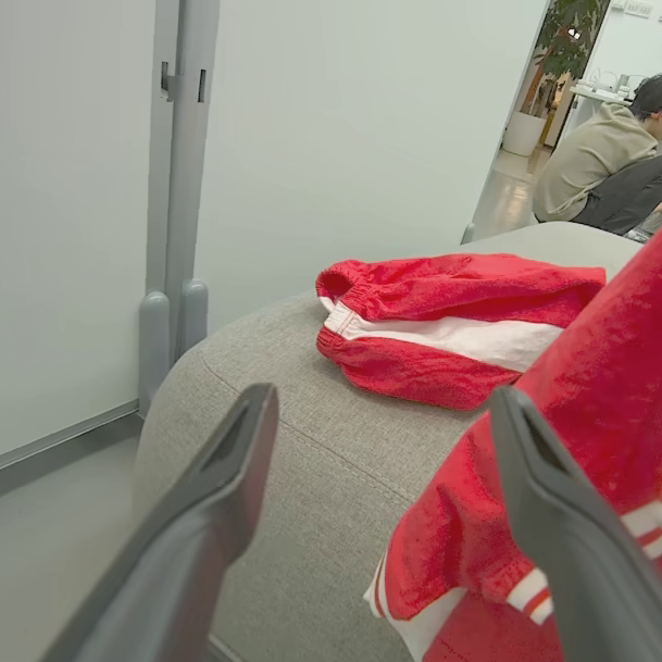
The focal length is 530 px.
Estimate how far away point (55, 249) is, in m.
0.536
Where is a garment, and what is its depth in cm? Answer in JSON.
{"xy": [610, 142], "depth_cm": 200.6}
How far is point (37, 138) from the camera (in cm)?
47.3
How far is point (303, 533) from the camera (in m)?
0.344
